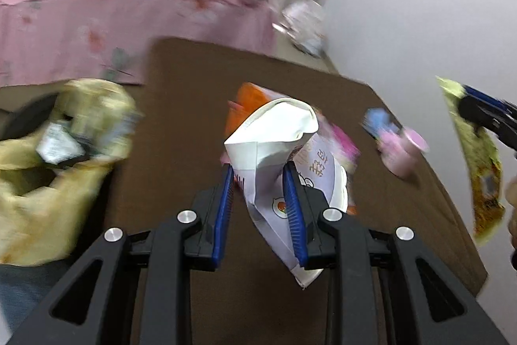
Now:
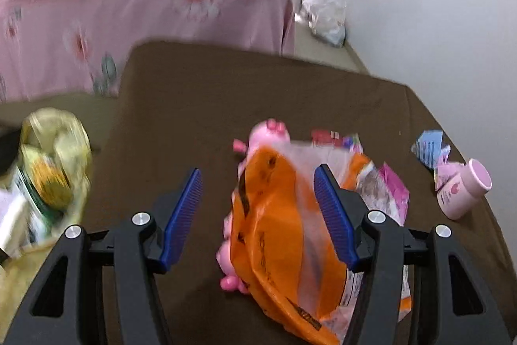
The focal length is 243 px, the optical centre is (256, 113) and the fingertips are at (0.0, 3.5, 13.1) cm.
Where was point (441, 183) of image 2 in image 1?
[383, 146]
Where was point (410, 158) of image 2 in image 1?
[358, 129]
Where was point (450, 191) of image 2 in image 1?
[391, 152]
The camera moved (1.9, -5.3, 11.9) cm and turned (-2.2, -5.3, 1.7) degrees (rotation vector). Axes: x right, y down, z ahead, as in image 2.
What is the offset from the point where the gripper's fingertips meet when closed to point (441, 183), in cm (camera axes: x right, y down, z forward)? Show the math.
Match in image 1: (383, 146)
Lens distortion: too large to triangulate
Estimated depth ≈ 23.4 cm
Right of the camera ≈ 23.8 cm
Down from the camera ≈ 9.0 cm
From the fingertips = (right, down, depth) - fingertips = (23.8, 9.0, 23.4) - (0.0, 3.5, 13.1) = (23.8, 5.5, 10.3) cm
Is that point where the fingertips would close? no
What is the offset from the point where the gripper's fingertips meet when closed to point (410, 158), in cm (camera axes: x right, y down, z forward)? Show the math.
Match in image 1: (358, 129)
Lens distortion: too large to triangulate
Estimated depth ≈ 28.2 cm
Right of the camera ≈ 21.4 cm
Down from the camera ≈ 6.3 cm
From the fingertips = (right, down, depth) - fingertips = (21.4, 6.3, 28.2) - (0.0, 3.5, 13.1) = (21.4, 2.8, 15.1) cm
Is that point where the fingertips would close? no
